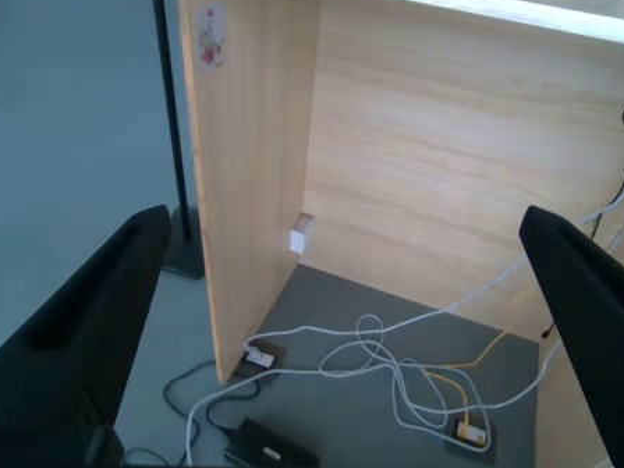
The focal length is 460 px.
Compute the depth of the surface at (560, 85) in camera coordinates.
About 89.6 cm

is the surface at (439, 205) closer than 200 cm to the camera
Write 1 for yes and 0 for no.
1

ok so the surface at (450, 371) and the surface at (11, 245), which one is further away from the camera in this shot
The surface at (11, 245)

What's the range from the camera to the surface at (432, 190)?
About 111.8 cm

How far does the camera sit from the surface at (270, 215)?
About 105.3 cm

